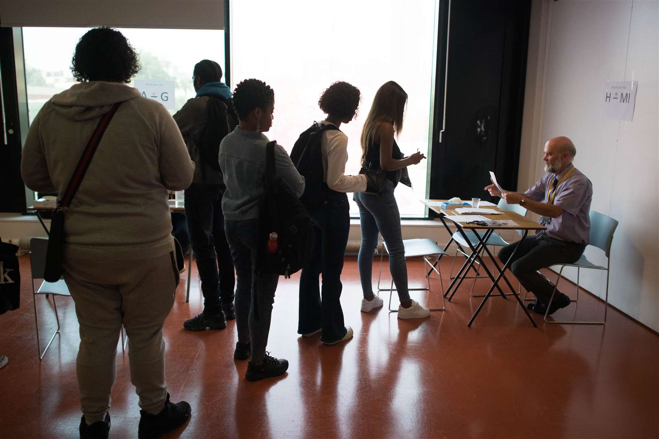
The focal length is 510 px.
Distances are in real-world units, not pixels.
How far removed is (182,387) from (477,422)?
4.64 ft

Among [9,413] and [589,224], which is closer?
[9,413]

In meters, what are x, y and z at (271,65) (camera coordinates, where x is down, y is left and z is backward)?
(-1.50, 0.56, -4.99)

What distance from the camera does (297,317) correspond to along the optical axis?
11.4ft

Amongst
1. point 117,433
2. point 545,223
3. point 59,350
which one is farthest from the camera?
point 545,223

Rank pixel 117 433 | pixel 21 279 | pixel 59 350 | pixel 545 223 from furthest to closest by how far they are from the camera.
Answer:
1. pixel 21 279
2. pixel 545 223
3. pixel 59 350
4. pixel 117 433

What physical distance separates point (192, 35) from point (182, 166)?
11.4 ft

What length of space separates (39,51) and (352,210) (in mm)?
3431

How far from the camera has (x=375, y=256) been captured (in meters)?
5.14

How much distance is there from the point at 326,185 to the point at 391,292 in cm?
136

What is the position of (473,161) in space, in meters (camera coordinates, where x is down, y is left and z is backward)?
(-0.59, -1.45, -5.17)

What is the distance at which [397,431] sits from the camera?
221 centimetres

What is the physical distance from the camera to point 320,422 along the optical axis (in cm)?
227

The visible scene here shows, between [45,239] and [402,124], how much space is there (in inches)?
82.7

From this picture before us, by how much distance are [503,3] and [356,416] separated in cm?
423

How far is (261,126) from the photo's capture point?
2.26 meters

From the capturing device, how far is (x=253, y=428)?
2201mm

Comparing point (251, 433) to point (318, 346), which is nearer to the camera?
point (251, 433)

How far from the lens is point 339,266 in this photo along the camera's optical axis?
2846 millimetres

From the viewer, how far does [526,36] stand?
4.96 metres

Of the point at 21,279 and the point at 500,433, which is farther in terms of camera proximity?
the point at 21,279

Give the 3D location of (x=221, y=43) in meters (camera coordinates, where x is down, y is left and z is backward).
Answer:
(-1.68, 1.03, -4.89)

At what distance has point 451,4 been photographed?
4.88m
